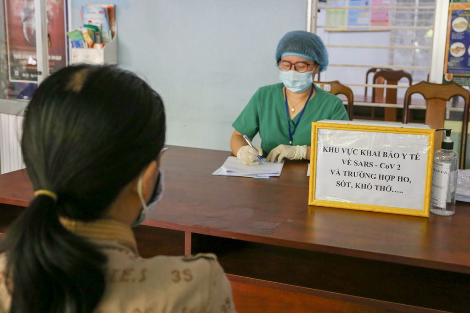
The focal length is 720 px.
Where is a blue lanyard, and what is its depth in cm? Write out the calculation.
Position in the image: (299, 116)
Edges: (289, 144), (312, 84)
Apparent size = sqrt((312 - 289)^2 + (144 - 84)^2) = 64 px
Physical size: about 22.8 cm
Distance from the camera = focal length * physical size / apparent size = 720 * 22.8 / 64 = 256.5 cm
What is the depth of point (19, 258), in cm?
126.6
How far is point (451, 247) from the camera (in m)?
1.674
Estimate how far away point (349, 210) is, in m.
1.881
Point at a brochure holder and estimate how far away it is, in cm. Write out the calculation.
Position in the image: (96, 54)
Edges: (70, 58), (117, 50)
Apparent size = sqrt((117 - 70)^2 + (58 - 50)^2) = 48 px
Physical size: about 22.9 cm
Distance from the camera = focal length * physical size / apparent size = 720 * 22.9 / 48 = 343.5 cm
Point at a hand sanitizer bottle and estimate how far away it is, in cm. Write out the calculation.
Position in the image: (444, 178)
Edges: (443, 215), (447, 129)
Apparent size = sqrt((447 - 443)^2 + (215 - 129)^2) = 86 px
Physical size: about 21.9 cm
Distance from the camera = focal length * physical size / apparent size = 720 * 21.9 / 86 = 183.3 cm
